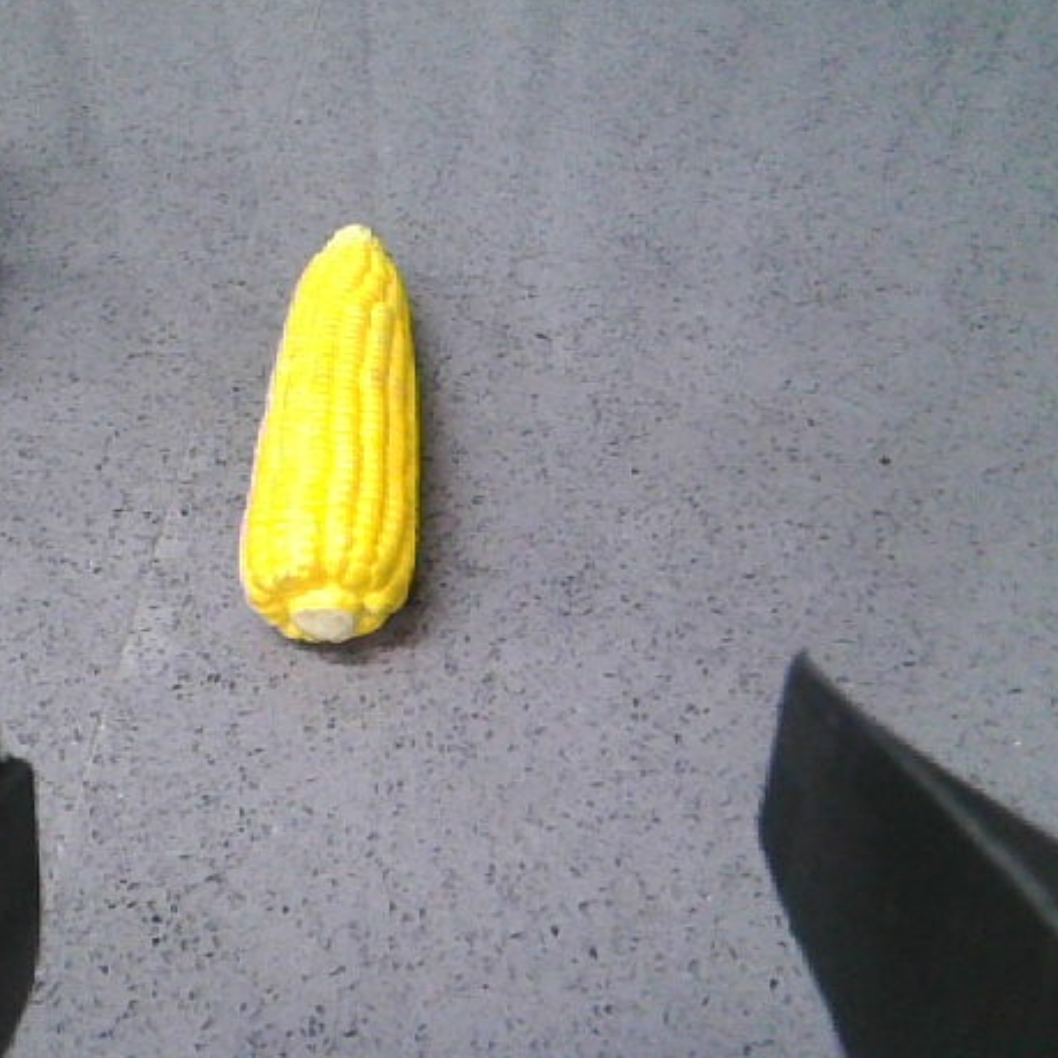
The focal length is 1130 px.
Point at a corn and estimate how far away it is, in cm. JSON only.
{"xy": [328, 533], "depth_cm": 31.3}
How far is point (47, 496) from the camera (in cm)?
38.2
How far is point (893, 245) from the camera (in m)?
0.466
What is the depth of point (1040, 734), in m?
0.313
